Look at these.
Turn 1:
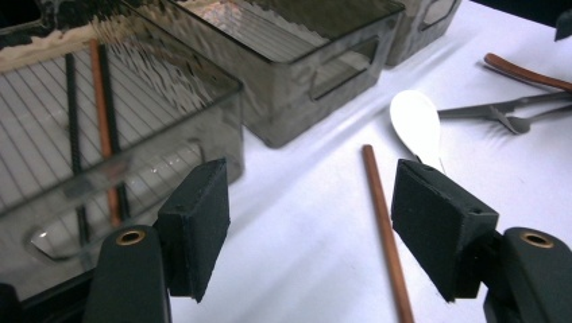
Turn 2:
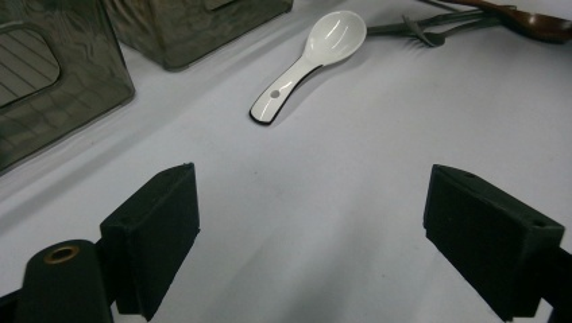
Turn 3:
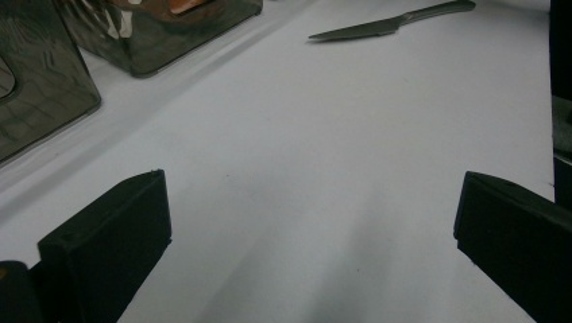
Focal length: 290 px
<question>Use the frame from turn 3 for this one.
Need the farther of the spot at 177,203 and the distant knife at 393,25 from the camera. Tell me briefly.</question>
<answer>My answer is the distant knife at 393,25.</answer>
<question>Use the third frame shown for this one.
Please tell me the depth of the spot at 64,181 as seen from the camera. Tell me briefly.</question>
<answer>About 14.8 centimeters.</answer>
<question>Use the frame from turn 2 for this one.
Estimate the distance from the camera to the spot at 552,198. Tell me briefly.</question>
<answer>The camera is 17.1 centimeters from the spot at 552,198.</answer>
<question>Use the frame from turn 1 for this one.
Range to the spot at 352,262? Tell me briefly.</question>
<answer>The depth is 18.1 centimeters.</answer>
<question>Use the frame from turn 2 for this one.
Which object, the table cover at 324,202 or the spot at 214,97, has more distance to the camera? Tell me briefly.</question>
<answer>I'd go with the spot at 214,97.</answer>
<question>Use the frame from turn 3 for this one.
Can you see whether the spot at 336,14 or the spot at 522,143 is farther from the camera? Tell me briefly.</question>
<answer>The spot at 336,14 is further away.</answer>
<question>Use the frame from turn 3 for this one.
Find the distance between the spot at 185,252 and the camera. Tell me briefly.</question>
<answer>Approximately 13.2 centimeters.</answer>
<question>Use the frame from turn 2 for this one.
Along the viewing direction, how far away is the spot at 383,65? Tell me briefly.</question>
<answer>The camera is 24.1 centimeters from the spot at 383,65.</answer>
